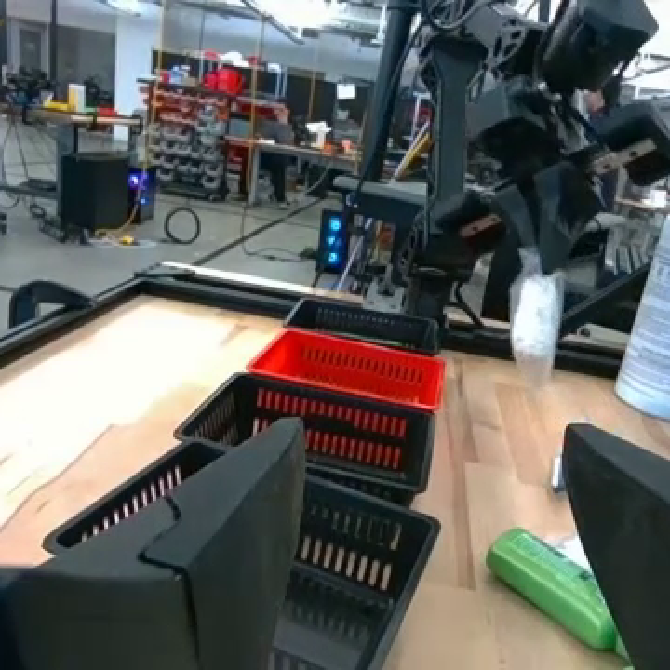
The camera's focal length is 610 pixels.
To set a sponge in the opposite half of the image from the green bottle located at (531, 566), should the robot put it in the left or right half?
left

To centre the green bottle located at (531, 566) in the photo, should the camera be panned left or right?
right

